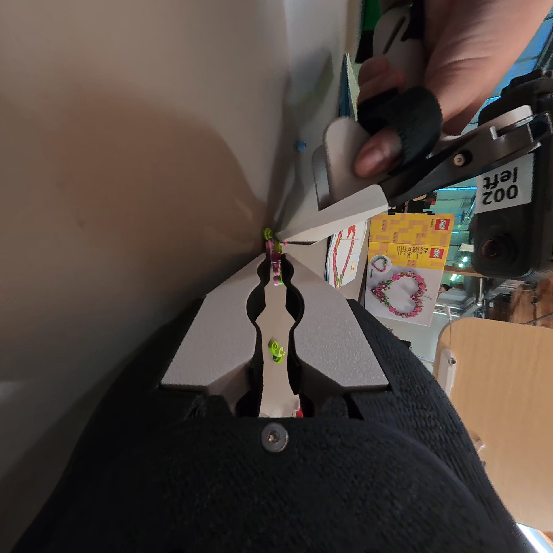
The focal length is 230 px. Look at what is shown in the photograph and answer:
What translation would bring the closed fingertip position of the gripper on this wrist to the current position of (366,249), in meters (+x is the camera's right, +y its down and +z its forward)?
(0.192, -0.043, 0.340)

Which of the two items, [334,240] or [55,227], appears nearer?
[55,227]

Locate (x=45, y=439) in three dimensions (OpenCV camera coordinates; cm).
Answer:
(-6.7, 4.7, 6.7)

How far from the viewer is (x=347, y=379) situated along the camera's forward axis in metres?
0.066

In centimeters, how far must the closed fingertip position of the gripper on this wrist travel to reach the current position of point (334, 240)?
13.3

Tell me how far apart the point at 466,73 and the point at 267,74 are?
0.101m

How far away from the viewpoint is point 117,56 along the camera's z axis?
0.070 metres

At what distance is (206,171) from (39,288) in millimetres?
73

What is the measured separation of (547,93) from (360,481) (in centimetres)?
22.8

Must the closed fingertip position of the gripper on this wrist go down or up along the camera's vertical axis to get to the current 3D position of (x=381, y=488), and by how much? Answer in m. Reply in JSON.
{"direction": "down", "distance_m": 0.053}

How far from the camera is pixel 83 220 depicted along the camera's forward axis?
0.223ft

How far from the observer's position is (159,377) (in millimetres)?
67

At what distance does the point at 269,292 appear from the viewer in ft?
0.546

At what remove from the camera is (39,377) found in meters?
0.064

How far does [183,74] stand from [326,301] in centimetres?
10.4

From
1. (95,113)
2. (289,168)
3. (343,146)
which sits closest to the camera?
(95,113)

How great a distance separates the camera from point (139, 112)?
0.077 meters

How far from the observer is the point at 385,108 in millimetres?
117

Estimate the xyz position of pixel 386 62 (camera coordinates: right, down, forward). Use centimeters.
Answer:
(6.5, -12.5, 13.6)

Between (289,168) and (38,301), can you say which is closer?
(38,301)

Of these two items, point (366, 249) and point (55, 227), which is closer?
point (55, 227)

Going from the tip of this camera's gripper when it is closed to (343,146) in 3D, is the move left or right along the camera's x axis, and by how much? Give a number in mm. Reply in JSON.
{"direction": "right", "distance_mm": 39}

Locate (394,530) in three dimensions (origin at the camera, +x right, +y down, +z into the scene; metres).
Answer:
(0.020, 0.042, 0.038)

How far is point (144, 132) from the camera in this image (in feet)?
0.261

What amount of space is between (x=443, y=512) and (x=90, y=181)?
0.112 meters

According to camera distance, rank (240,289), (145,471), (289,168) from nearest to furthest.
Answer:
1. (145,471)
2. (240,289)
3. (289,168)

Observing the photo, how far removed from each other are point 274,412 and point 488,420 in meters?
0.444
